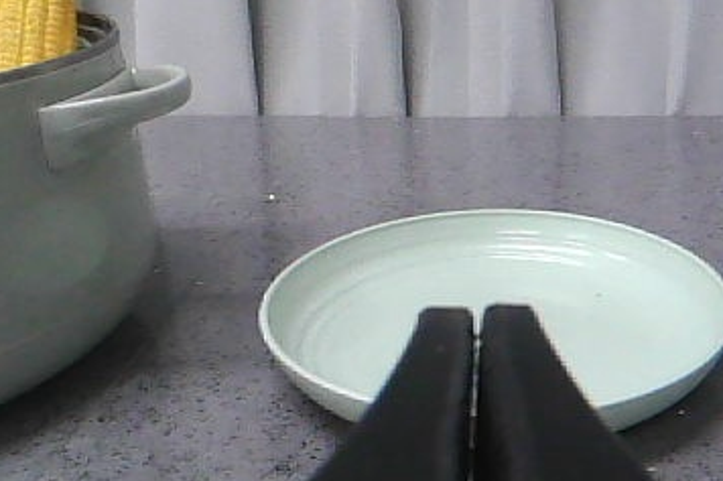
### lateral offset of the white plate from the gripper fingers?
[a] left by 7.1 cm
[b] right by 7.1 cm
[b] right by 7.1 cm

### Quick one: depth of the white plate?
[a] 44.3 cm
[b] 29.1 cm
[a] 44.3 cm

